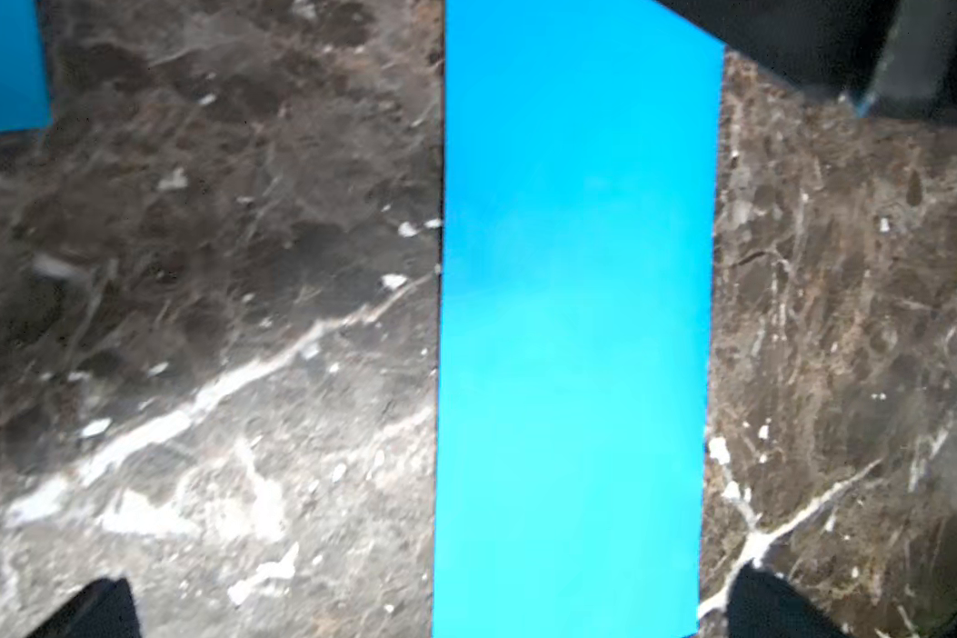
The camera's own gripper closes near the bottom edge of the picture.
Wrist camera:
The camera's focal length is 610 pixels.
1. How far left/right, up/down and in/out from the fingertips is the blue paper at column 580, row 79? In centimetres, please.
right 4.9 cm; up 4.8 cm; forward 13.0 cm
